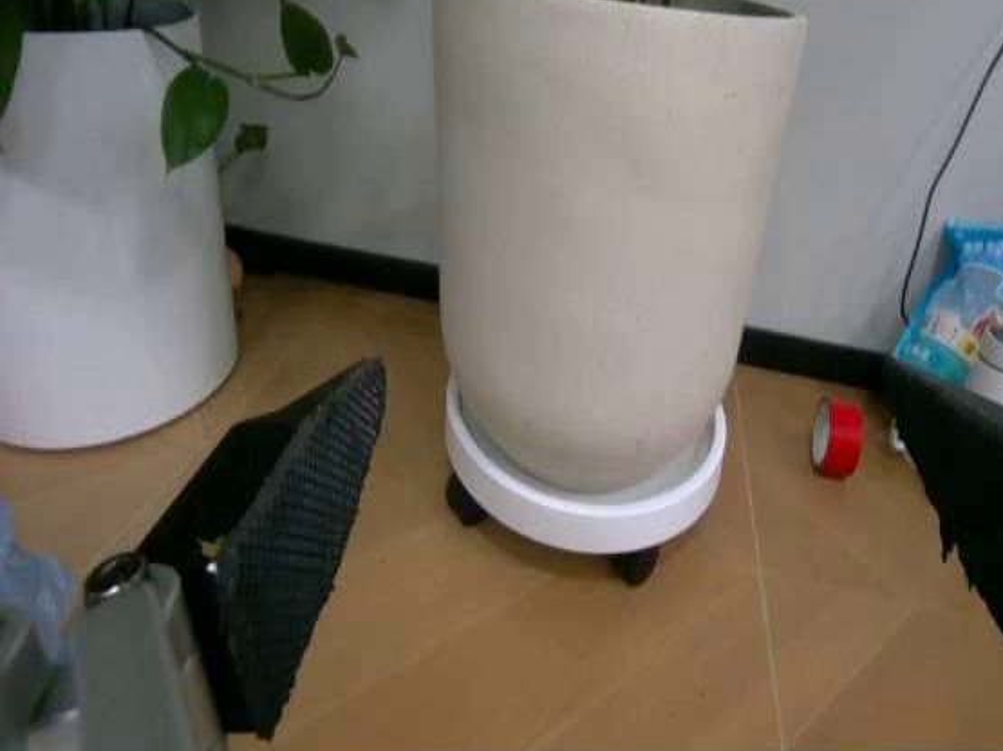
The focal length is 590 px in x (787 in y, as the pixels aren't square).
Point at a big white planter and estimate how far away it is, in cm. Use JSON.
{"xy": [606, 219], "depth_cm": 54.1}
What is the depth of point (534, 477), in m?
0.708
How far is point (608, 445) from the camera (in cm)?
64.7
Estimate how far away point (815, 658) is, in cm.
70.0
